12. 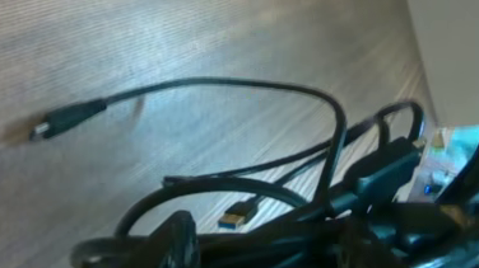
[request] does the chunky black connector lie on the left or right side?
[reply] Left.
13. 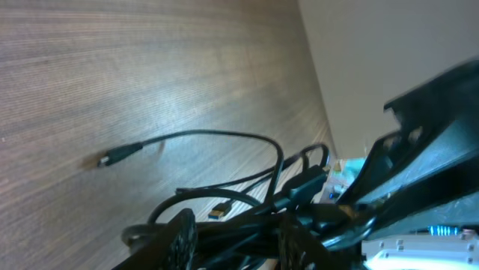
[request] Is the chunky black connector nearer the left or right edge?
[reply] Left.
